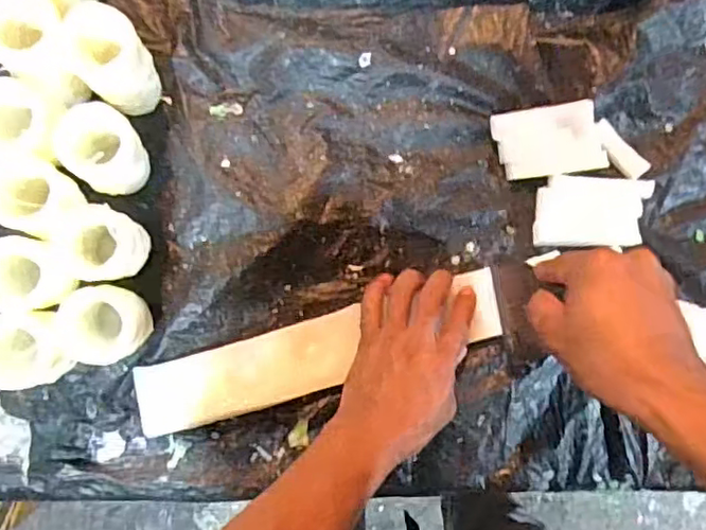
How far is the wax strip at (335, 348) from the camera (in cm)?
56.5
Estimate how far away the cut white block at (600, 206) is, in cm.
59.3
